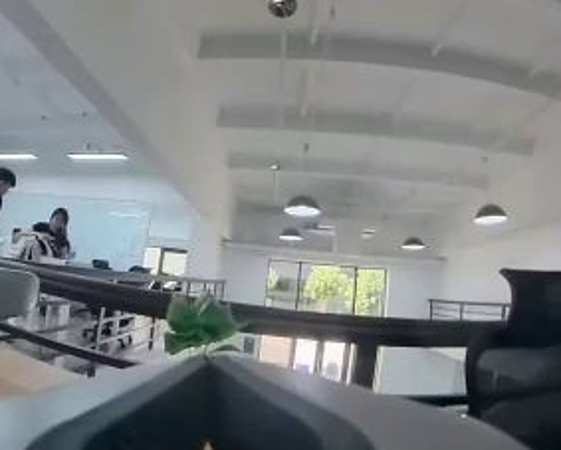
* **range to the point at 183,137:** 10.5 ft.
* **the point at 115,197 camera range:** 17.0 ft.
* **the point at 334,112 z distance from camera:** 14.5 ft.
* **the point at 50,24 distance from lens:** 3.2 ft.
